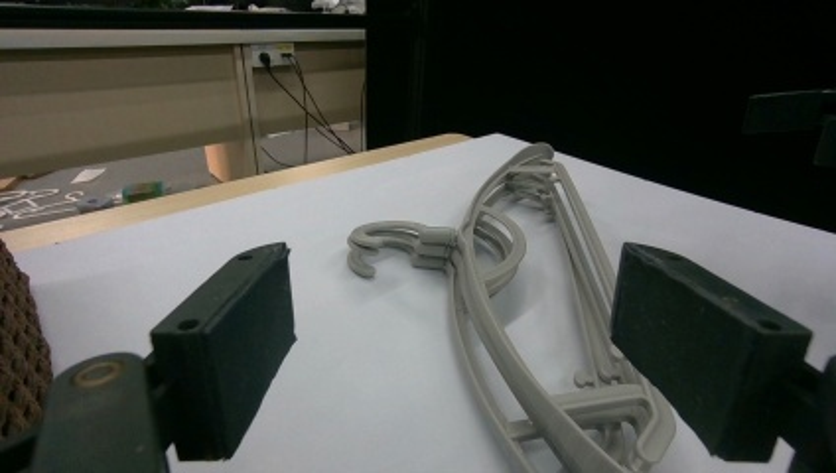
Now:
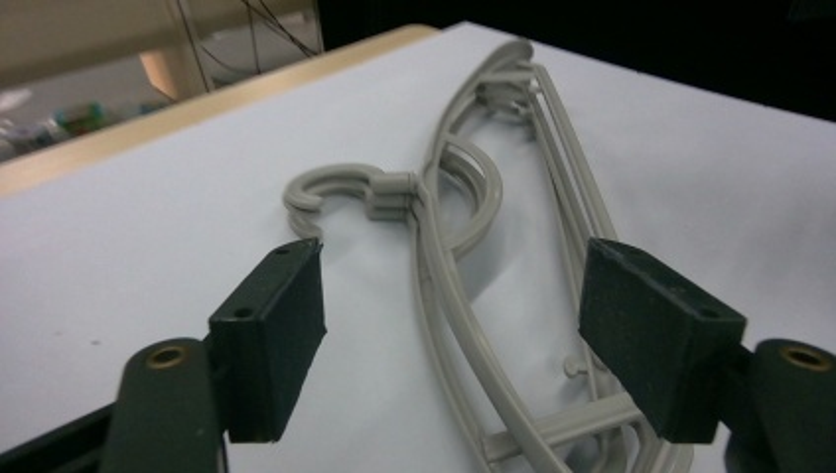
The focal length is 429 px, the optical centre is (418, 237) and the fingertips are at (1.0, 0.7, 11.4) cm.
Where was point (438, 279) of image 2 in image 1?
[472, 306]
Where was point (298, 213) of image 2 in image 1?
[360, 252]
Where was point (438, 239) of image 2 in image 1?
[474, 273]
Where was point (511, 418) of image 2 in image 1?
[534, 398]
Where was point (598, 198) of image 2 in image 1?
[608, 266]
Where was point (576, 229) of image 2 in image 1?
[588, 288]
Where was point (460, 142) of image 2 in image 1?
[493, 212]
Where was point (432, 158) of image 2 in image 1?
[470, 220]
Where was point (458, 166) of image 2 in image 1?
[489, 233]
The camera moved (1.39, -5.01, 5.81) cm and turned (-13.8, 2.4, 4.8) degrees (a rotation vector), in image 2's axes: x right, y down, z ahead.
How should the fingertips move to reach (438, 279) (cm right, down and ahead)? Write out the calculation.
In image 1: (472, 306)
Lens distortion: small
Corrected for the turn = (472, 306) rotated by (13.8, -2.4, -4.8) degrees = (455, 198)
Disparity in y = 198 − 279 = -81 px
Pixels from centre = 198 − 237 = -39 px
Depth = (focal length × move down − pixels from centre × move ahead) ÷ disparity = (429 × (-5.01) − (-39) × 5.81) ÷ (-81) = (-2149.29 − (-226.59)) ÷ (-81) = -1922.7 ÷ (-81) = 23.7 cm
Right of the camera = (x − centre x) × depth ÷ focal length = (438 − 418) × 23.7 ÷ 429 = 1.1 cm
Down from the camera = (y − centre y) × depth ÷ focal length = (279 − 237) × 23.7 ÷ 429 = 2.3 cm
Offset = (right, down, depth) − fingertips = (1.1, 2.3, 23.7) − (1.0, 0.7, 11.4) = (0.1, 1.6, 12.3) cm
Between the fingers? no
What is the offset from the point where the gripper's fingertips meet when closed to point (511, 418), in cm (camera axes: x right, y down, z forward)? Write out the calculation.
In image 1: (534, 398)
Lens distortion: small
Corrected for the turn = (534, 398) rotated by (13.8, -2.4, -4.8) degrees = (517, 278)
Disparity in y = 278 − 418 = -140 px
Pixels from centre = 278 − 237 = 41 px
Depth = (focal length × move down − pixels from centre × move ahead) ÷ disparity = (429 × (-5.01) − 41 × 5.81) ÷ (-140) = (-2149.29 − 238.21) ÷ (-140) = -2387.5 ÷ (-140) = 17.1 cm
Right of the camera = (x − centre x) × depth ÷ focal length = (511 − 418) × 17.1 ÷ 429 = 3.7 cm
Down from the camera = (y − centre y) × depth ÷ focal length = (418 − 237) × 17.1 ÷ 429 = 7.2 cm
Offset = (right, down, depth) − fingertips = (3.7, 7.2, 17.1) − (1.0, 0.7, 11.4) = (2.7, 6.5, 5.7) cm
Between the fingers? no
